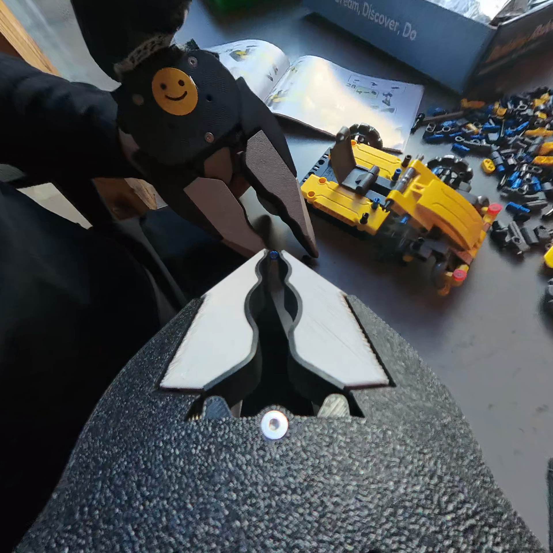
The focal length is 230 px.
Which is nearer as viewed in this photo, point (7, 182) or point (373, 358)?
point (373, 358)

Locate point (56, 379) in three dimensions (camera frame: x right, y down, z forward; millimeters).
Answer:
(-165, 77, 174)

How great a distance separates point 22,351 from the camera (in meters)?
0.159

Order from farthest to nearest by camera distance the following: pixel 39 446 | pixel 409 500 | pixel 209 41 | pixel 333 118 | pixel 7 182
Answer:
pixel 209 41 > pixel 7 182 > pixel 333 118 > pixel 39 446 > pixel 409 500

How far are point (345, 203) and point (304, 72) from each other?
0.232 metres

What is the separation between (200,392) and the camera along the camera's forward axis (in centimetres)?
6.2

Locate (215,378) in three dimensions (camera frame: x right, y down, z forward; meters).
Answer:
(-0.017, 0.029, 0.065)

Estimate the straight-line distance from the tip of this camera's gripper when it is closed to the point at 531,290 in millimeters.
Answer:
199

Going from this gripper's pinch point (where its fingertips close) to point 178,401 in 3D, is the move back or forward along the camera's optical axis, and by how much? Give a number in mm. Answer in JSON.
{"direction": "back", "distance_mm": 93}

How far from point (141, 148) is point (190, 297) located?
0.633ft

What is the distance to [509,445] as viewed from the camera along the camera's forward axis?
5.55 inches

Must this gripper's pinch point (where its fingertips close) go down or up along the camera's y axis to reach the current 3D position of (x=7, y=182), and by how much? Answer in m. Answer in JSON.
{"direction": "up", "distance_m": 0.111}

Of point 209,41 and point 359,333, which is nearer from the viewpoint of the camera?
point 359,333

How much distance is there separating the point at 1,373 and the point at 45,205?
1.402 m

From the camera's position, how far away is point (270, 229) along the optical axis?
220mm

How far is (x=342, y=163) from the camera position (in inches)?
7.21

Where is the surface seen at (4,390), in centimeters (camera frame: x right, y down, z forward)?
(-17.4, 7.3, 14.9)

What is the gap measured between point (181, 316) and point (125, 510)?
5.4cm

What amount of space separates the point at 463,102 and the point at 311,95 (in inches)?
6.77

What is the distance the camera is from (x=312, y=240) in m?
0.187

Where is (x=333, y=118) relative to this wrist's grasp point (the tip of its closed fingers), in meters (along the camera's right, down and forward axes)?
(0.067, -0.172, 0.120)

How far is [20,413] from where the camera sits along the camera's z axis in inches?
6.12

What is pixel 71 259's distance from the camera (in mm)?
216

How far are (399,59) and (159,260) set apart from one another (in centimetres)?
40.7

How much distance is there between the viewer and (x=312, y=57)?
0.310m

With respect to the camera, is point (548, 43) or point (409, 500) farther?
point (548, 43)

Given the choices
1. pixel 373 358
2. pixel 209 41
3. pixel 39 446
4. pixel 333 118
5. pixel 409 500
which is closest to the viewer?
pixel 409 500
